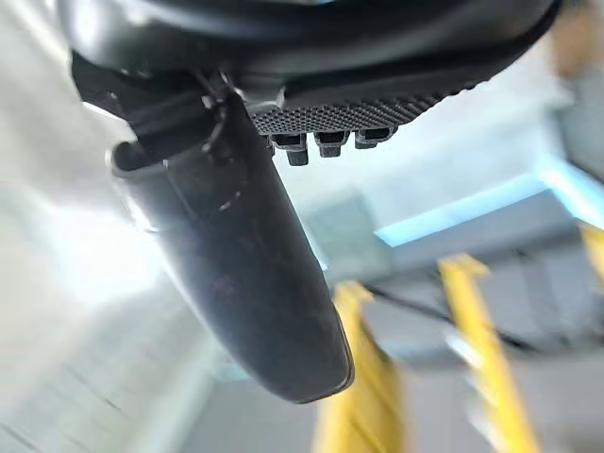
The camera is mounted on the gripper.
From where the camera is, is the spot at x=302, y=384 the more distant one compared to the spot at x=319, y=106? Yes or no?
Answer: Yes.
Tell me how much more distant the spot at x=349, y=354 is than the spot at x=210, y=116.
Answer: 4.0cm.
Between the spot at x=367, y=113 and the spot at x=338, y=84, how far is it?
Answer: 1.9cm.
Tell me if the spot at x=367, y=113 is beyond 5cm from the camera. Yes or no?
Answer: Yes.
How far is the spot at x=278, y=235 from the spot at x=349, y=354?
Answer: 5.3cm.
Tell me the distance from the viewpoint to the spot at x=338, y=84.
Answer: 5.0cm.
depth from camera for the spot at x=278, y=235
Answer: 6.6cm.
